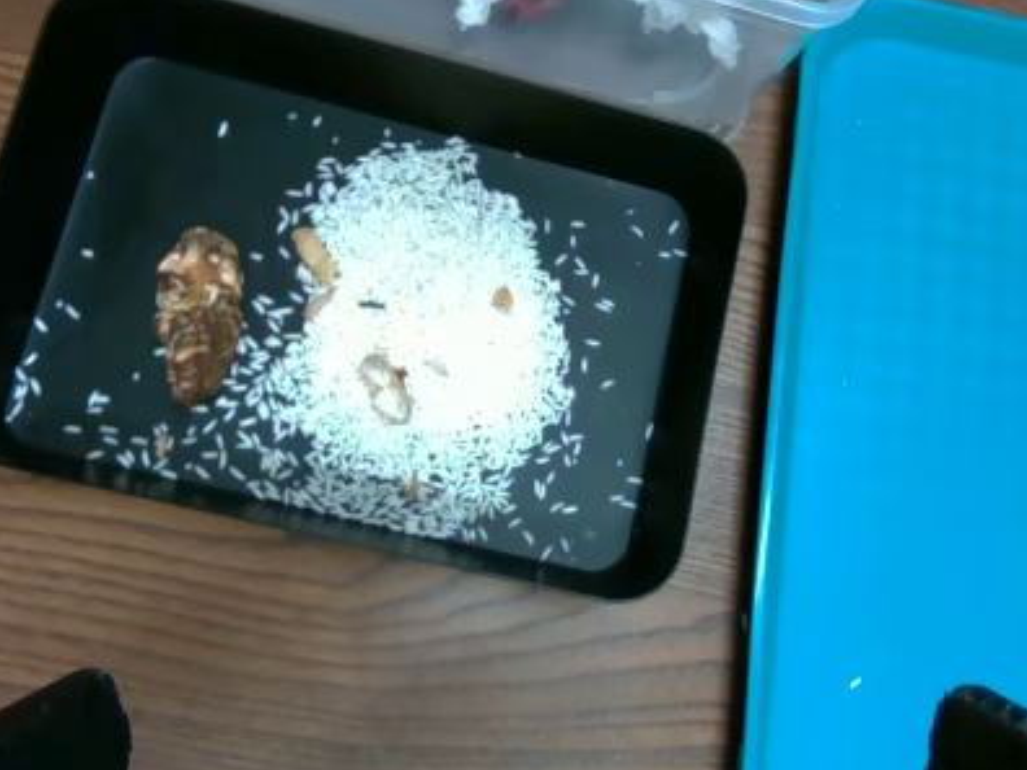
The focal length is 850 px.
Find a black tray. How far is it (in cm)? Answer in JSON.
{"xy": [162, 63], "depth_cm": 34.3}
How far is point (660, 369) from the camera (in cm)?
35.3
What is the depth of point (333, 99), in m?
0.349
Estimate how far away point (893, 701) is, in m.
0.345
